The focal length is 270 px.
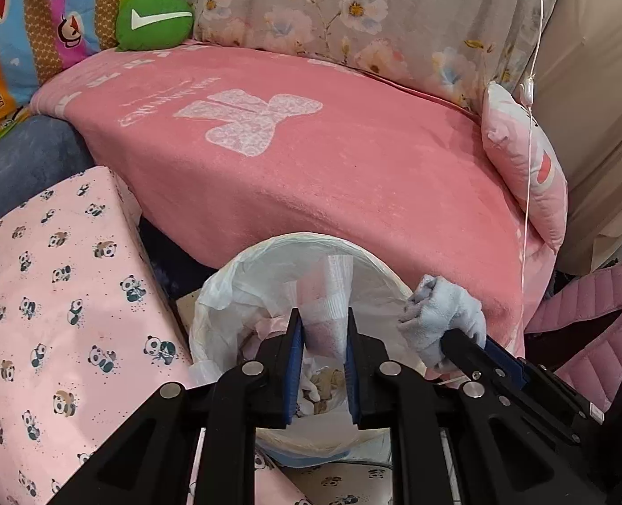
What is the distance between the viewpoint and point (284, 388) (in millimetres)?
75

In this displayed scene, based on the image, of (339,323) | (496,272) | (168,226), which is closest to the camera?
(339,323)

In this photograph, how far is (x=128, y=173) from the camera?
449mm

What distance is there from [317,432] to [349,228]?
0.241 meters

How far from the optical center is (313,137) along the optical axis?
0.432 metres

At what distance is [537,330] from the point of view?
1.837ft

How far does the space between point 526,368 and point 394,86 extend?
2.880 feet

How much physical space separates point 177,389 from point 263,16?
3.539 ft

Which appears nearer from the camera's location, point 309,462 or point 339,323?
point 339,323

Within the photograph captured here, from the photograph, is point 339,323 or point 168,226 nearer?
point 339,323

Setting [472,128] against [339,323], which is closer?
[339,323]

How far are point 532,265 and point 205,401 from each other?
2.588 ft

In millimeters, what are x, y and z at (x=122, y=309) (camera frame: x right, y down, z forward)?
(-204, 62, 241)

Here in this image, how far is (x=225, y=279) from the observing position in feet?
0.895

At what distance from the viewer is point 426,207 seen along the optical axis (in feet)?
1.246

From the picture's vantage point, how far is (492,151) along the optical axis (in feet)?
1.519

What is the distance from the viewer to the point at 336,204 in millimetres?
348

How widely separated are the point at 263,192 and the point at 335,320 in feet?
0.907

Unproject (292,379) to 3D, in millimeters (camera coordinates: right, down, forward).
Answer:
(-6, 41, 83)

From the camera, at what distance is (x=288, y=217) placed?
0.367 meters

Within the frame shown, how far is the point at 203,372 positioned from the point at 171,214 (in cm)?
35.1

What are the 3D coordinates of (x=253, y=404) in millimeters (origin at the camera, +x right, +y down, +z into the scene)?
(-17, 44, 70)

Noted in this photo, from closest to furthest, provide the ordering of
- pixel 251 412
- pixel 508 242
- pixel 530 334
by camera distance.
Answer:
pixel 251 412
pixel 508 242
pixel 530 334
